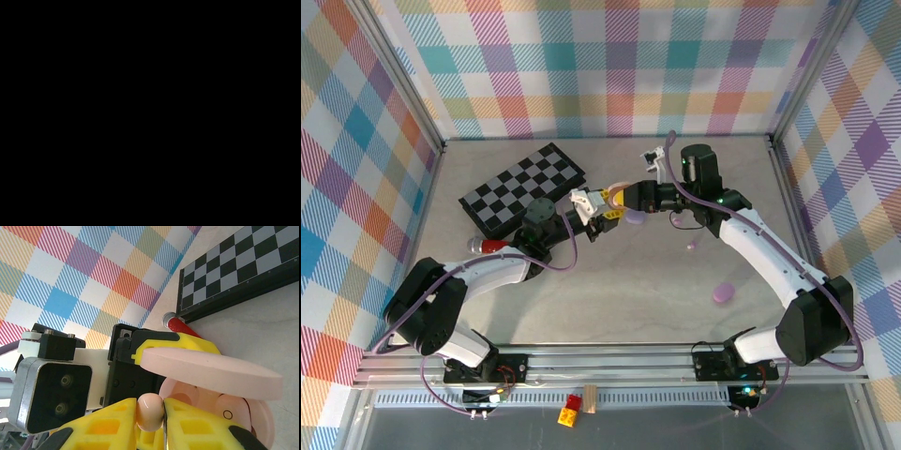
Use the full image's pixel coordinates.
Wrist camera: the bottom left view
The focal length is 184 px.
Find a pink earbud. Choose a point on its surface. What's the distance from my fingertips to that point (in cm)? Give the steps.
Where the fingertips would meet: pixel (150, 407), depth ≈ 9.3 cm
Pink earbud: pixel (149, 412), depth ≈ 8.4 cm
Ahead = object depth − fingertip depth = 8.4 − 9.3 = -0.9 cm
Right of the fingertips ≈ 0.0 cm
Down from the fingertips ≈ -0.1 cm
Total distance = √(ahead² + right² + down²) = √((-0.9)² + 0.0² + (-0.1)²) = 0.9 cm
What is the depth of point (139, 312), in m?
0.77
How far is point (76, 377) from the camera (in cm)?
12.3
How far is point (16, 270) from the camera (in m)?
0.56
